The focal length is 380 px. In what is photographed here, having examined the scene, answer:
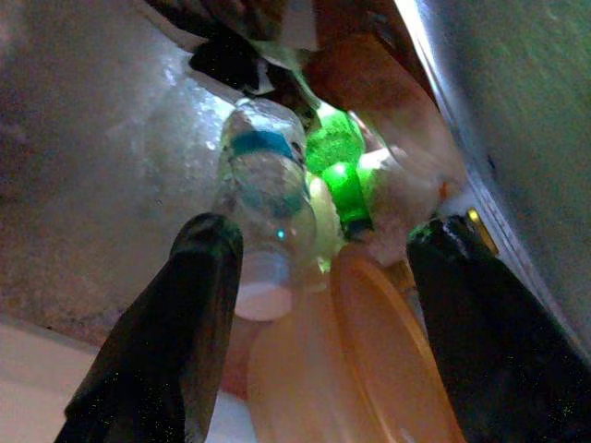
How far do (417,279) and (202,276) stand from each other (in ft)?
0.18

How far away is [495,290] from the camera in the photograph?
68 millimetres

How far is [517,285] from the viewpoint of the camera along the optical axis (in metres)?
0.07

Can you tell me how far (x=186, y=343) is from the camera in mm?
61

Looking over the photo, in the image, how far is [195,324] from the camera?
0.212ft

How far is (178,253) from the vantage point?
0.08 metres

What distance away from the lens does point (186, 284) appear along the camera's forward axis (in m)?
0.07

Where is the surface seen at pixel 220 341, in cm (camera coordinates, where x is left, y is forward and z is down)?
(1.7, 8.0, 2.6)

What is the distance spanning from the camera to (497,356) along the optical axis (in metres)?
0.06

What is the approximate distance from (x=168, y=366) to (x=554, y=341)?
0.06 metres

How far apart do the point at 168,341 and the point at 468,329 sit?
0.178 ft

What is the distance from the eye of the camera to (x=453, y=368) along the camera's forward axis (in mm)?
76

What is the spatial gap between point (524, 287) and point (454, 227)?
0.02m

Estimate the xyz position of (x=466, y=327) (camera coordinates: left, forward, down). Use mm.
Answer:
(-32, 71, 21)

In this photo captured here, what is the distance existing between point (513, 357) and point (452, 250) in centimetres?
2.8

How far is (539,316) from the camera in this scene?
2.50 inches

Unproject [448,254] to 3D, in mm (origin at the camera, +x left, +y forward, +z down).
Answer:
(-33, 82, 8)
